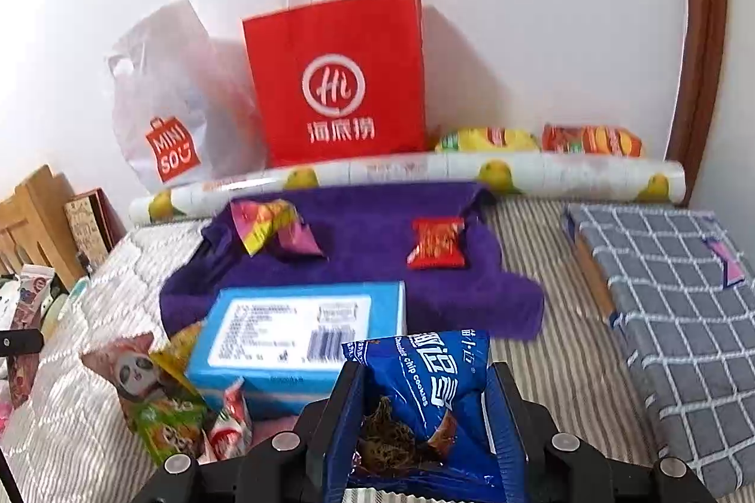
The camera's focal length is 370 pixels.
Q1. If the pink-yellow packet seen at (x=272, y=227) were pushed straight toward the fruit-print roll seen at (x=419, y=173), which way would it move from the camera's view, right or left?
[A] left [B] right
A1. B

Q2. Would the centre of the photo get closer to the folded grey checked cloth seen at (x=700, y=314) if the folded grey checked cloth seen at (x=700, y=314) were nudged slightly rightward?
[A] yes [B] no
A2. B

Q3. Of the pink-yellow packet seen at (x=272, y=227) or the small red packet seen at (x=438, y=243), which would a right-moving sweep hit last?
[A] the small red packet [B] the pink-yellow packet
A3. A

